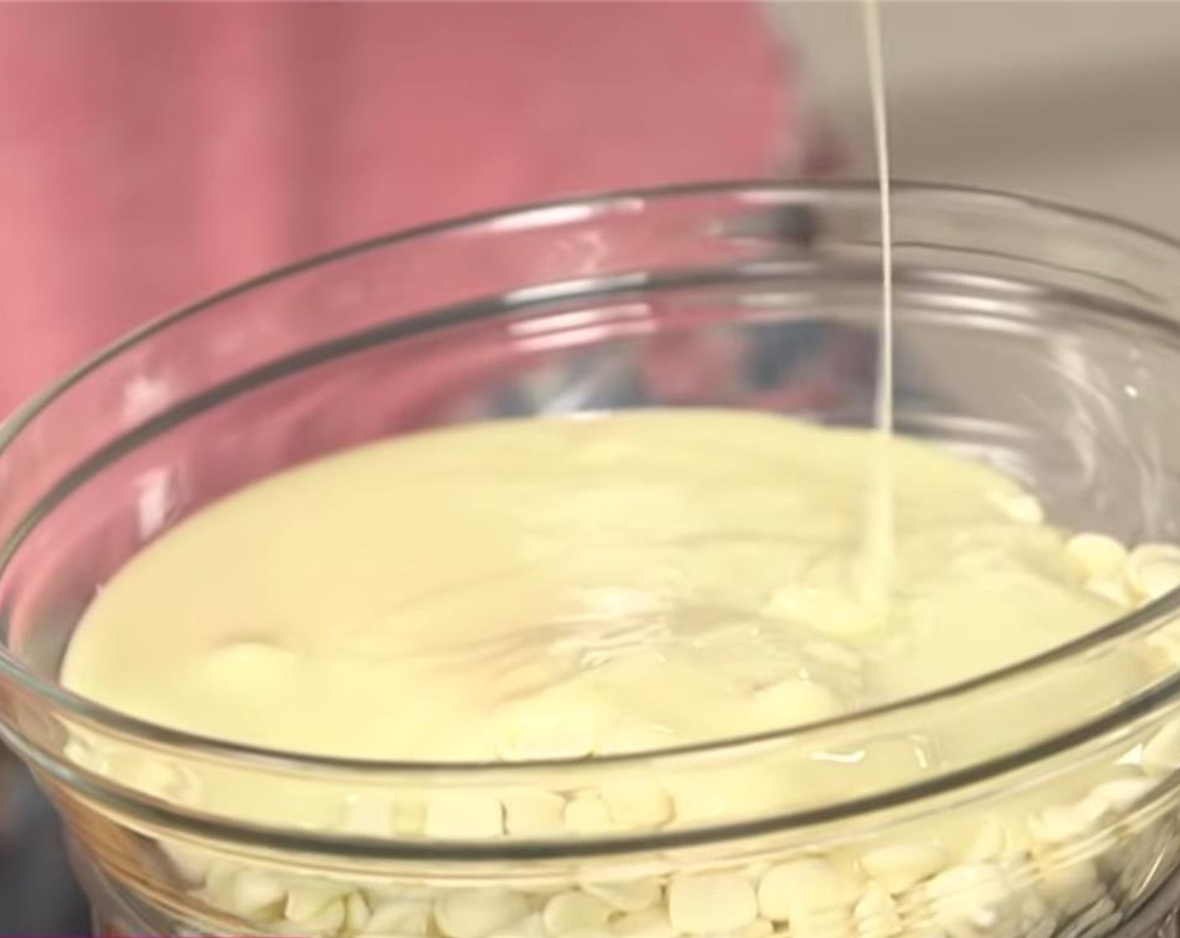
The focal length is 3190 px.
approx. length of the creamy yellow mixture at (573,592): 5.9 in
